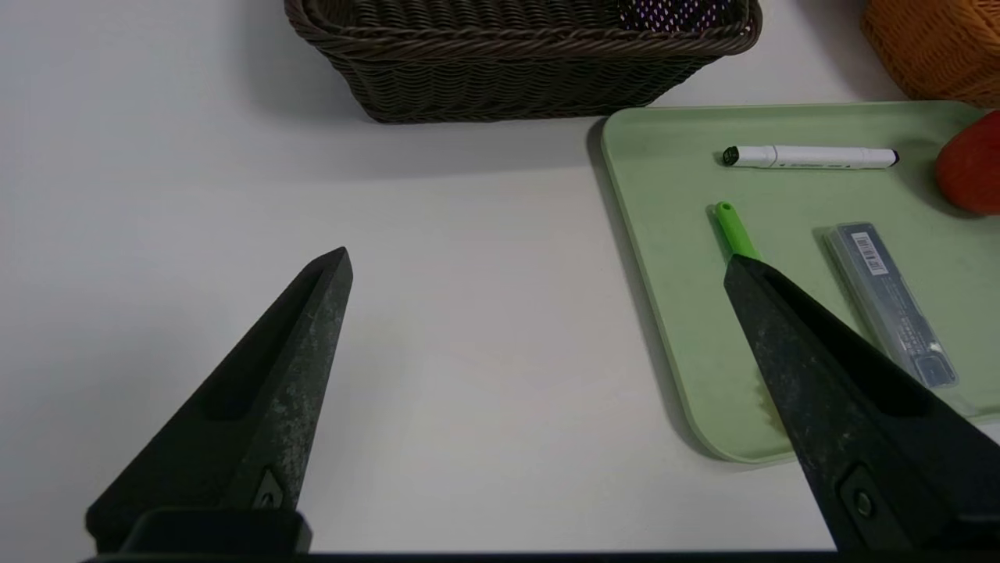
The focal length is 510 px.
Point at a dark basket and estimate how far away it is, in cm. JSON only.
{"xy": [439, 59], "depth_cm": 28.2}
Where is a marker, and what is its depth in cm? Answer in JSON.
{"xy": [776, 155], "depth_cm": 38.8}
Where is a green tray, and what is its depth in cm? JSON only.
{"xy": [665, 143], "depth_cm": 39.6}
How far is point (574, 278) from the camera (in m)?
0.334
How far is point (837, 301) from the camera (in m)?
0.352
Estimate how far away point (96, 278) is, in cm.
29.2
